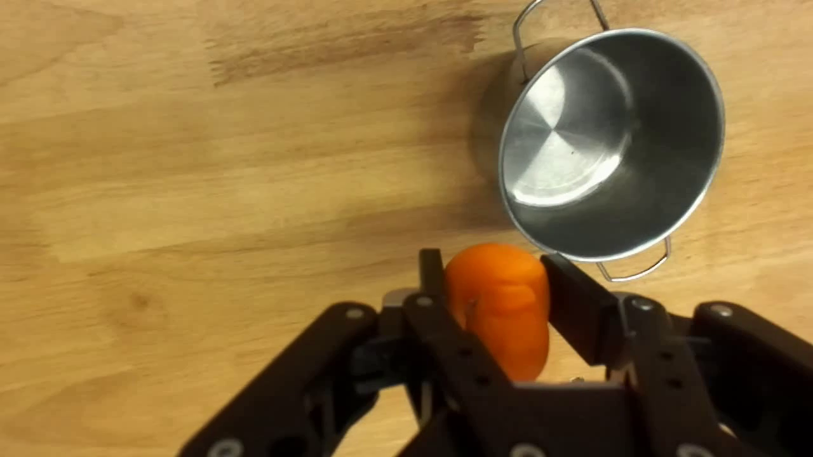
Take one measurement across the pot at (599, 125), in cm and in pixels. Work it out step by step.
True span ≈ 11.3 cm
Edges: (491, 85), (704, 192)
Span in pixels = √((704 - 491)² + (192 - 85)²) = 238 px
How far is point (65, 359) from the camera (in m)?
0.281
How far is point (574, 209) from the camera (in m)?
0.257
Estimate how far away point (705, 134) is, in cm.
21.3
